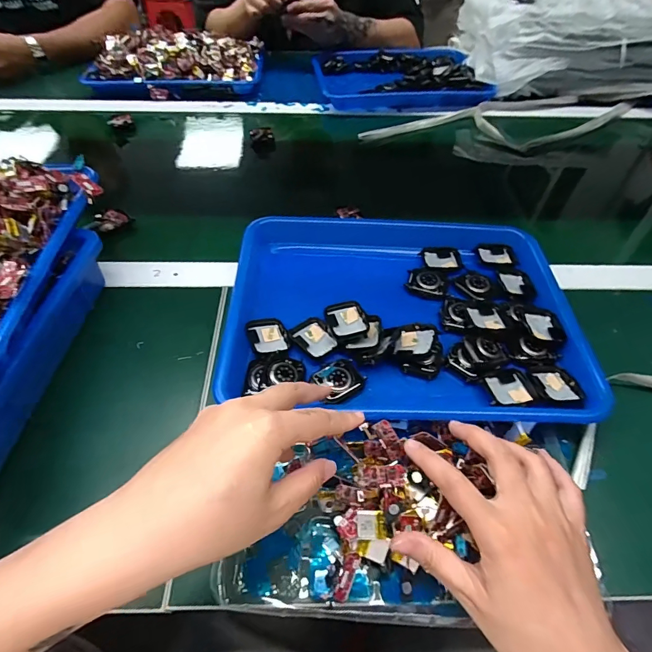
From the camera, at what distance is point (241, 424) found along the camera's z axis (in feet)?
0.692

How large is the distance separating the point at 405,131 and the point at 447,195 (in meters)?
0.820

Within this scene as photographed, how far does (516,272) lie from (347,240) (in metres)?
0.194

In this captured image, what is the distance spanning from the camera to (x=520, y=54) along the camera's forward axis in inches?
27.21

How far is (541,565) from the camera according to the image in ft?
0.766

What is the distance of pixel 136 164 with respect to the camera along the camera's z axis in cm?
131.7

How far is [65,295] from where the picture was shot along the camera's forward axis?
373 mm

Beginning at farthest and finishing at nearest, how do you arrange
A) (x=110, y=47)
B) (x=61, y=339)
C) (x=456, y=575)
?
1. (x=110, y=47)
2. (x=61, y=339)
3. (x=456, y=575)

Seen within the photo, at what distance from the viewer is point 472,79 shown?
729 millimetres

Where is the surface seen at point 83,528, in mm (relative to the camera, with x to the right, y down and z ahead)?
(-111, 93, 186)

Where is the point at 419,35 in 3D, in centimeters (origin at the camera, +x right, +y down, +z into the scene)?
(21.5, -66.4, 92.4)

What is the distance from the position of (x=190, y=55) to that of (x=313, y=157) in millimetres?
405

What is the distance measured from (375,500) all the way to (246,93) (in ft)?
2.518

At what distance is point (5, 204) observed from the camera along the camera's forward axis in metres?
0.346

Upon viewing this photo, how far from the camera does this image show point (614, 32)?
0.667 metres

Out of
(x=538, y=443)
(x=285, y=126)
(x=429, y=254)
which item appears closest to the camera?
(x=538, y=443)

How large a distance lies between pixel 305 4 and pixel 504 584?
0.920m

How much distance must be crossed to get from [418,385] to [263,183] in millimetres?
814

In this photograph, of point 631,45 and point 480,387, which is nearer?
point 480,387

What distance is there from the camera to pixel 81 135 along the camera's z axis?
1.200 metres

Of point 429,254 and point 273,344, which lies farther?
point 429,254

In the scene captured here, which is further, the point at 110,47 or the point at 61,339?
the point at 110,47

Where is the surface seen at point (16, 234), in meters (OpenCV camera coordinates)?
(-0.264, -0.078, 0.345)
